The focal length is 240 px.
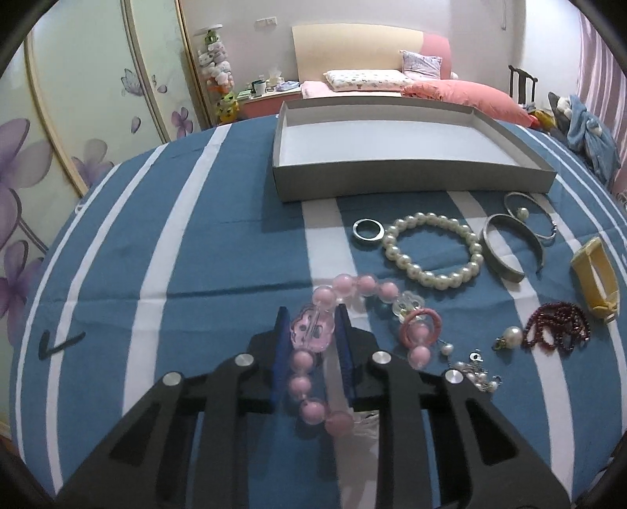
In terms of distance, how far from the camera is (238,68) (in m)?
1.51

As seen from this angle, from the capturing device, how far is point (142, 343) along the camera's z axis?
0.404ft

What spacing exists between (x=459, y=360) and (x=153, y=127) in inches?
61.96

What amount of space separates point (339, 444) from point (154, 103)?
1596mm

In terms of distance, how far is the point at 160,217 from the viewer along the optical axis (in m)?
0.20

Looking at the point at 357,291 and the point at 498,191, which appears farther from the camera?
the point at 498,191

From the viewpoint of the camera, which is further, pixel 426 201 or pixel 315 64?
pixel 315 64

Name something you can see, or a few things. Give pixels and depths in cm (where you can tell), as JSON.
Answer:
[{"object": "single large pearl drop", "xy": [511, 336], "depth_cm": 10.1}, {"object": "flat silver metal ring", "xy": [367, 231]}, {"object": "wide grey metal open cuff", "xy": [505, 250], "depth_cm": 14.4}, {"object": "pink ring-shaped charm", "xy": [421, 324]}]

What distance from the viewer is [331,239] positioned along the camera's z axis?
0.541ft

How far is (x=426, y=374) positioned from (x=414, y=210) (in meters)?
0.14

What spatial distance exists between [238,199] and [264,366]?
16.7cm

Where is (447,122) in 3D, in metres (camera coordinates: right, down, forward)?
(0.216, -0.213, 0.299)

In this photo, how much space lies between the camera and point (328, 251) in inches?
6.24

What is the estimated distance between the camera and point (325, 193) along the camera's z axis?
18.7cm

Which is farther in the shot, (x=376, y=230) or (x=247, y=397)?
(x=376, y=230)

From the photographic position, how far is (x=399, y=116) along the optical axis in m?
0.30

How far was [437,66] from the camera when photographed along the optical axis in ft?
4.76

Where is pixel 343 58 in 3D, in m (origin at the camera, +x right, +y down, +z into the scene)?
(0.254, -1.654, 1.503)
